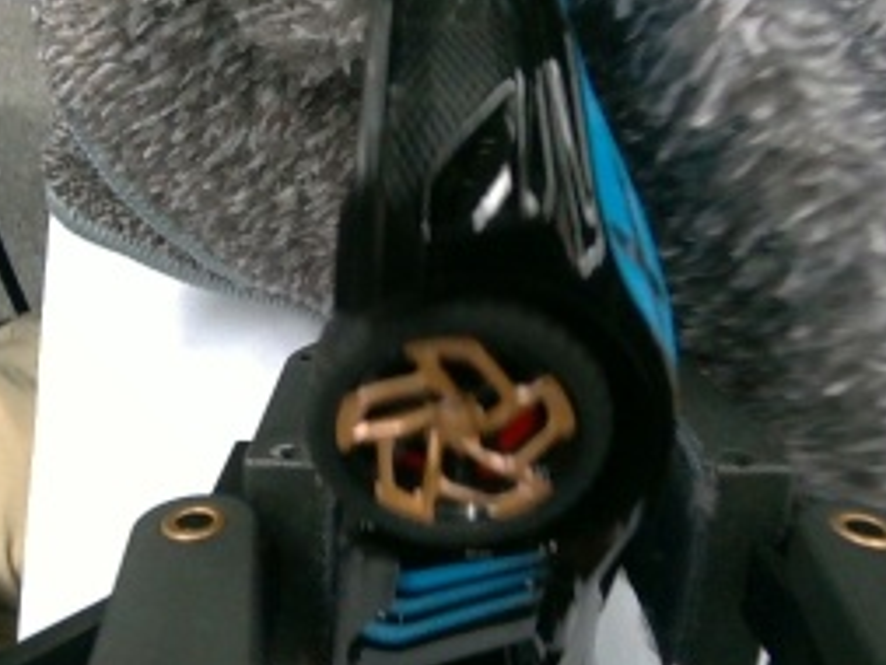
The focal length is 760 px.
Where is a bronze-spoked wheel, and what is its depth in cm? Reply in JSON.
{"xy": [460, 404], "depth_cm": 6.8}
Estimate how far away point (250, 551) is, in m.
0.064
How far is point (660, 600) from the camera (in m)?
0.078
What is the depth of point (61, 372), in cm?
21.3
